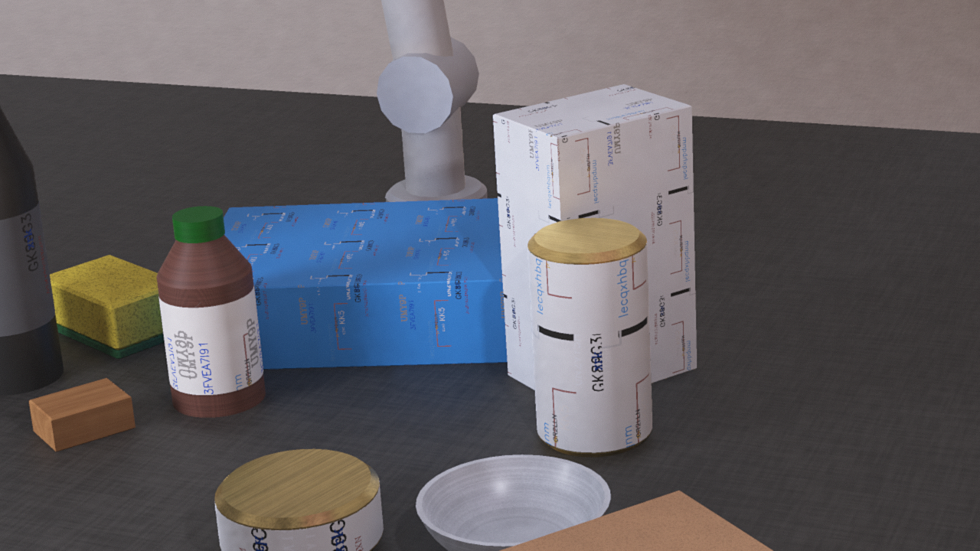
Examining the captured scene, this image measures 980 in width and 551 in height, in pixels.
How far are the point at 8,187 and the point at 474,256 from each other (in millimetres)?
292

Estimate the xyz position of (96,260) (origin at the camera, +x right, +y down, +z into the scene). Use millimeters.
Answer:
(-271, -10, 1302)

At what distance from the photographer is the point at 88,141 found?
1.717 meters

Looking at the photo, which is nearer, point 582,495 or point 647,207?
point 582,495

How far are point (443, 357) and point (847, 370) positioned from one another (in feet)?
0.821

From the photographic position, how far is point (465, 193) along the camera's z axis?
1402mm

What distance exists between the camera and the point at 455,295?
1176mm

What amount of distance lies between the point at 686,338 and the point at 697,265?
186 millimetres

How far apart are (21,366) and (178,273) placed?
0.142 metres

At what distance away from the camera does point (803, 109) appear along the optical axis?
398.1cm

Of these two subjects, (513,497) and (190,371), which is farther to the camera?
(190,371)

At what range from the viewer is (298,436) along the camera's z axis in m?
1.107

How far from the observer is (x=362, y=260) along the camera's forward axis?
121.7cm

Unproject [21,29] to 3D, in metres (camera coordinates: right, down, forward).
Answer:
(-1.269, -0.667, 5.122)

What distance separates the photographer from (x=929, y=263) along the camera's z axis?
1.310 metres

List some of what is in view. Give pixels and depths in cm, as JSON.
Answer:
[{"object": "bowl", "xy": [509, 501], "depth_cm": 99.5}]

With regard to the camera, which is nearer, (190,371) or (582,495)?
(582,495)

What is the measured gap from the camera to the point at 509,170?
111.1 centimetres
